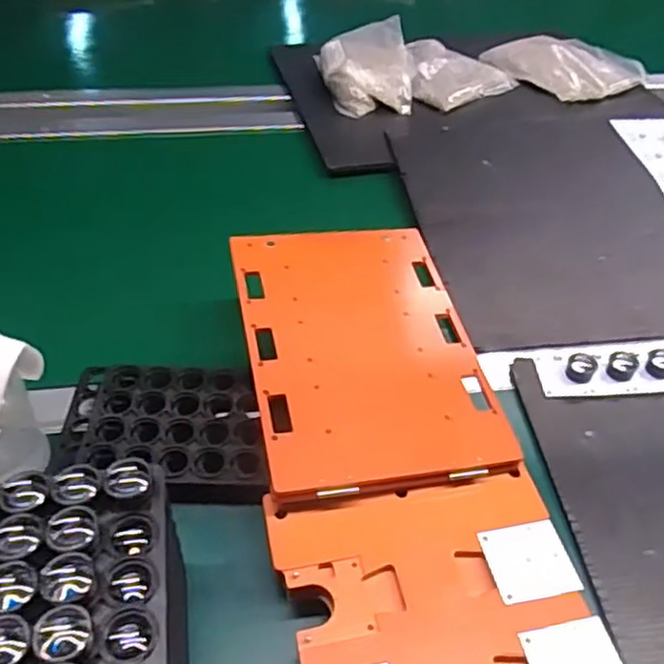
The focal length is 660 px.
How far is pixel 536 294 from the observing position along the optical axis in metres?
0.629

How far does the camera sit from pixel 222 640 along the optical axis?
0.385 meters

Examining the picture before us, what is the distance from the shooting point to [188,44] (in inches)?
50.27

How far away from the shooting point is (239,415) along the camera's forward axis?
0.461 meters

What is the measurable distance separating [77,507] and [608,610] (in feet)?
1.010

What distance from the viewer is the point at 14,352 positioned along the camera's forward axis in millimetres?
382

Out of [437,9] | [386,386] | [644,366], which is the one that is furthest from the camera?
[437,9]

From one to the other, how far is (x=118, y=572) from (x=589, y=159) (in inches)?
26.44

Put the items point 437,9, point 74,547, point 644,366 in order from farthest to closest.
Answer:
point 437,9 → point 644,366 → point 74,547

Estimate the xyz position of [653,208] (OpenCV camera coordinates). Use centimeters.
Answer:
(33.9, -13.0, 69.8)

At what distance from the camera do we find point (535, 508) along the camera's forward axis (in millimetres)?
408

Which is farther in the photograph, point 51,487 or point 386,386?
point 386,386

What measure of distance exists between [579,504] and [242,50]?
1139 millimetres

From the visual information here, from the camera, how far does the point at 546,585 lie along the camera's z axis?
372mm

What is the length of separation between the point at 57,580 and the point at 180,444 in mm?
165

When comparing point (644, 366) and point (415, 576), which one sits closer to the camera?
point (415, 576)

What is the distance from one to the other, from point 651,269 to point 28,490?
1.866 feet

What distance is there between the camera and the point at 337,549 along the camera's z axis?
0.385 m

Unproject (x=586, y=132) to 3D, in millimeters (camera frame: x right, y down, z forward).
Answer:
(306, -239, 799)

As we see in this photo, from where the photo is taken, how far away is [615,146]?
0.775 m

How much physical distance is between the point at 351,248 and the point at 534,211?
26.7 cm

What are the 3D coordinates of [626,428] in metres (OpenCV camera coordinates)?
(0.220, 0.072, 0.495)

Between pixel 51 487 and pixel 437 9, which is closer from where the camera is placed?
pixel 51 487
